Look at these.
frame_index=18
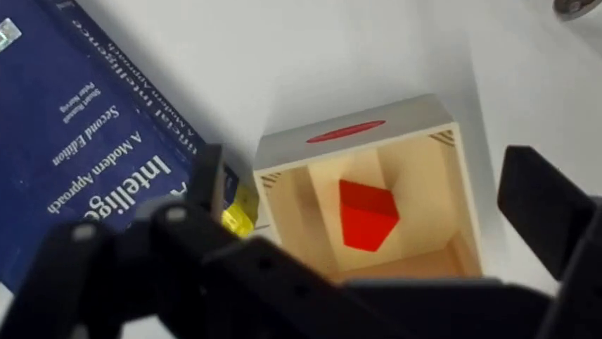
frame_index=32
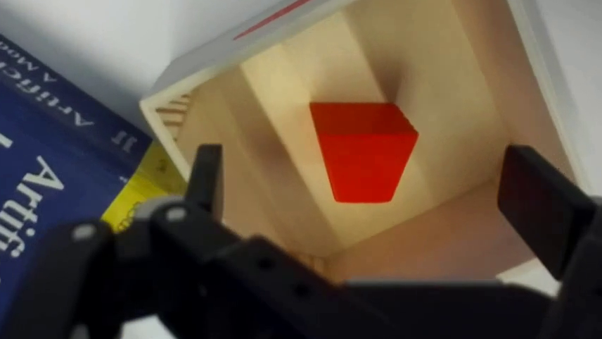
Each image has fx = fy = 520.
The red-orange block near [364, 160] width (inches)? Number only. 1.5
